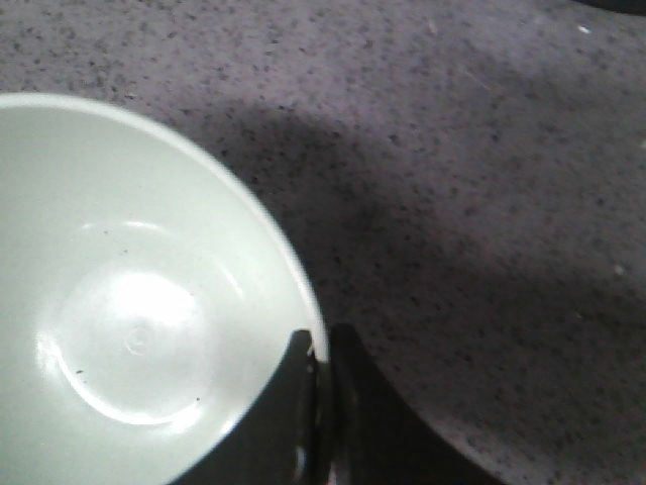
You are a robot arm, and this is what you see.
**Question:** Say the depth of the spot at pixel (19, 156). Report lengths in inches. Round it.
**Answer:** about 5 in

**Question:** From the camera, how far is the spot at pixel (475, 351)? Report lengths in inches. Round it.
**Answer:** about 7 in

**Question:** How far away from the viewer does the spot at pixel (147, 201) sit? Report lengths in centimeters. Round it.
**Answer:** about 14 cm

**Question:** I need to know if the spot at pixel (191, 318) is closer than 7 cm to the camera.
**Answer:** no

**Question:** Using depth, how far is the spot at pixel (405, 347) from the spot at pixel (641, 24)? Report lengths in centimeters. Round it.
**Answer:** about 14 cm

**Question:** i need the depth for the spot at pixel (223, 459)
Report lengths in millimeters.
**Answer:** about 66 mm

